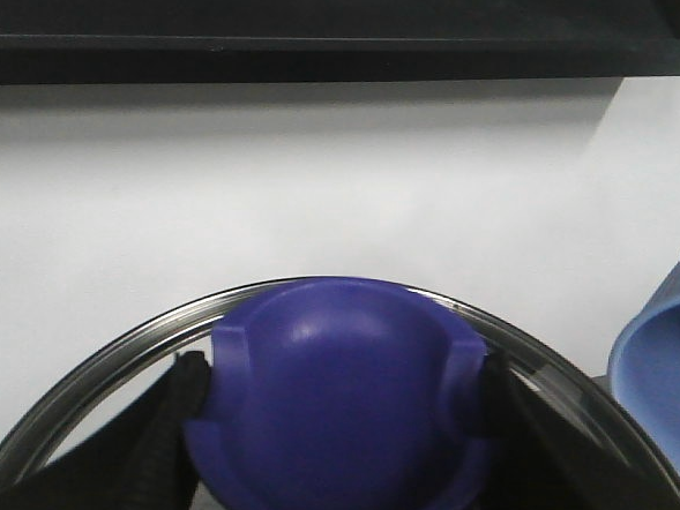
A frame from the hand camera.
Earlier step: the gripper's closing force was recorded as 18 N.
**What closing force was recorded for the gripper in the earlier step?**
18 N

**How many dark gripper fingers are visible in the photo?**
Two fingers

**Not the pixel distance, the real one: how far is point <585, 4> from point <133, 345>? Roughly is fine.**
33 centimeters

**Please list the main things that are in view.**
In view are a rounded purple knob between dark gripper fingers, a curved metallic rim, a white surface, a black strip along the top and a light blue rounded object at the right.

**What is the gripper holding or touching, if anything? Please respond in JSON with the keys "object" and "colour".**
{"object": "rounded knob", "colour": "purple"}

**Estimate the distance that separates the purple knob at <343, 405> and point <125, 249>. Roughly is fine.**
29 centimeters

